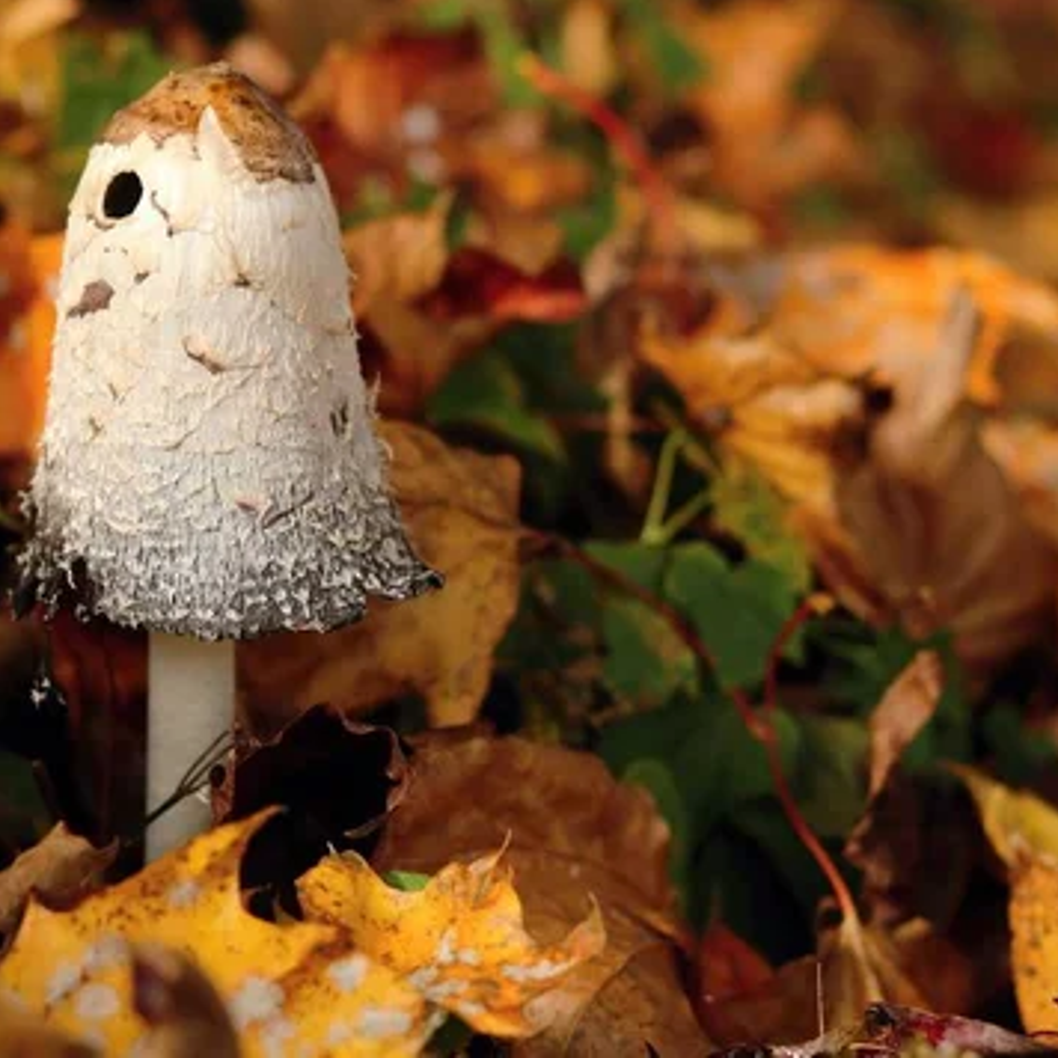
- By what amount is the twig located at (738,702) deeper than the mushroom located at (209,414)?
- 91 millimeters
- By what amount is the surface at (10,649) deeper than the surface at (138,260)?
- 69 millimeters
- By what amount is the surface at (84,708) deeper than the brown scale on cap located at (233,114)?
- 65 millimeters
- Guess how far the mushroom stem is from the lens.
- 440 millimeters
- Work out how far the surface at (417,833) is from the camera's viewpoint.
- 438 millimeters
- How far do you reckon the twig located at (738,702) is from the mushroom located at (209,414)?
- 136 millimeters
